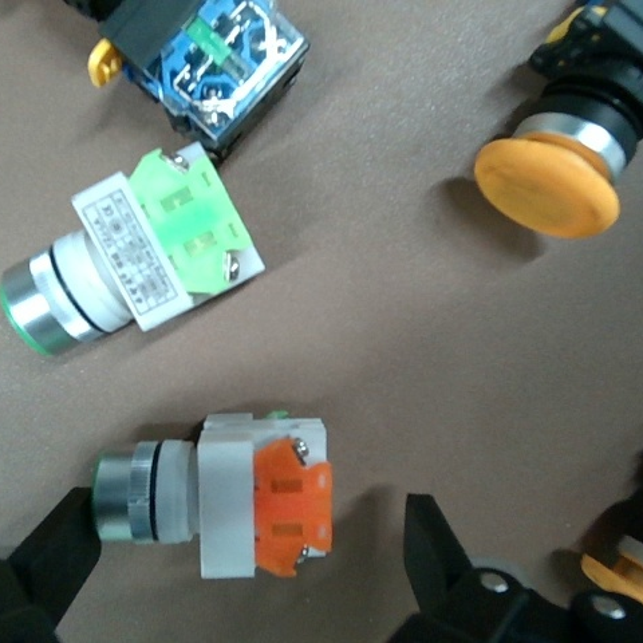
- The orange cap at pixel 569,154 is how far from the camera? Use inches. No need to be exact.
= 5
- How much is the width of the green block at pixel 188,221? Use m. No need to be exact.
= 0.02
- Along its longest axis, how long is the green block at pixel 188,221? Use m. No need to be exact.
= 0.04
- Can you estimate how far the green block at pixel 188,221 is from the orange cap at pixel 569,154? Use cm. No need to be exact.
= 9
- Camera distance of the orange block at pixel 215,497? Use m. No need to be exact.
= 0.13
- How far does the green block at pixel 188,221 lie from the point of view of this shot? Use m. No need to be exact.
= 0.12
